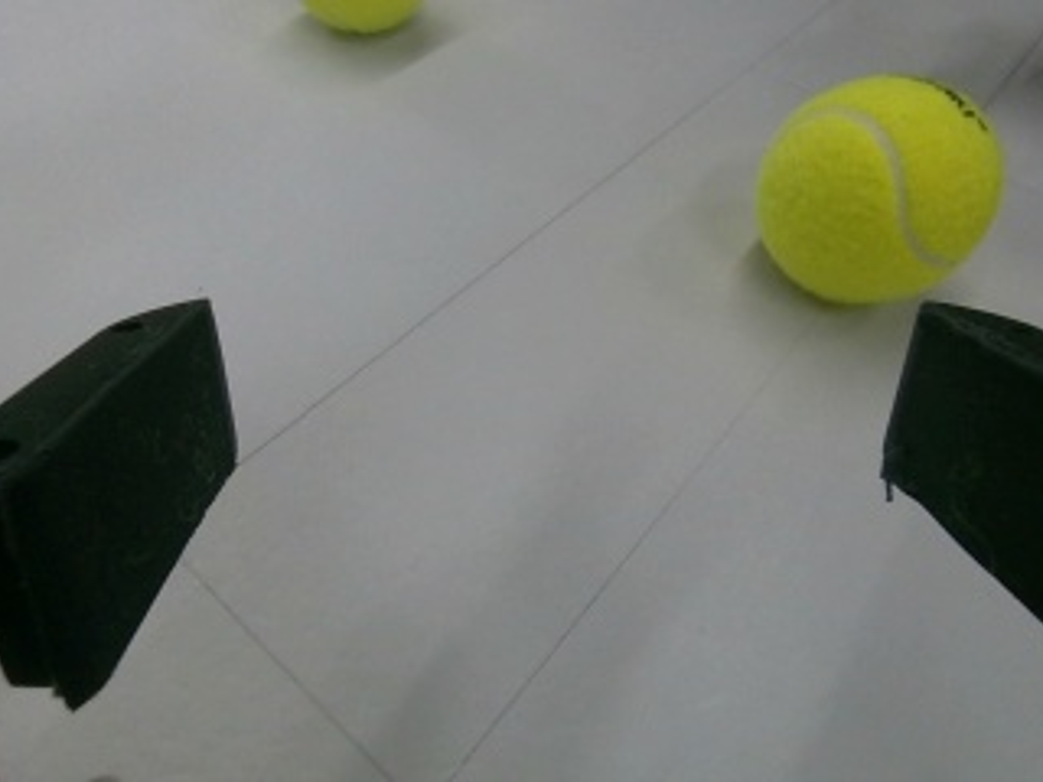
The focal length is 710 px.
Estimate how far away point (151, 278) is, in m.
0.222
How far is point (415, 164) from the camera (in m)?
0.264
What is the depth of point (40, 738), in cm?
14.2
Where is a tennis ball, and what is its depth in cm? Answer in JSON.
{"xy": [881, 167], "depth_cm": 18.6}
